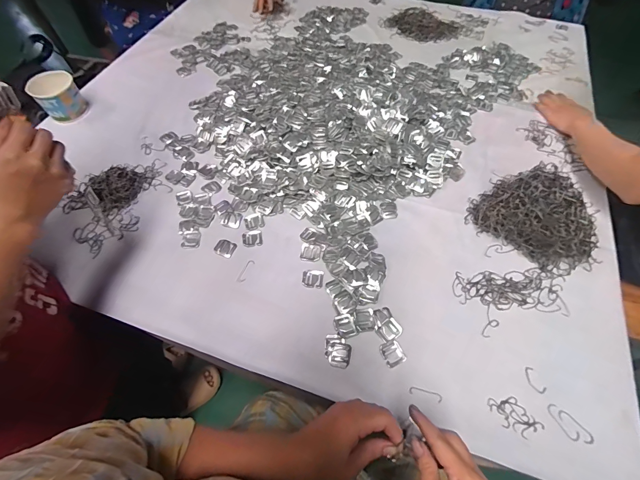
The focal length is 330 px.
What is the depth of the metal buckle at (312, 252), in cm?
57.8
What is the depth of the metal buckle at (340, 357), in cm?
48.5
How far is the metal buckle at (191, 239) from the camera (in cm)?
59.2
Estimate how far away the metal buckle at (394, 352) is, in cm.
48.7
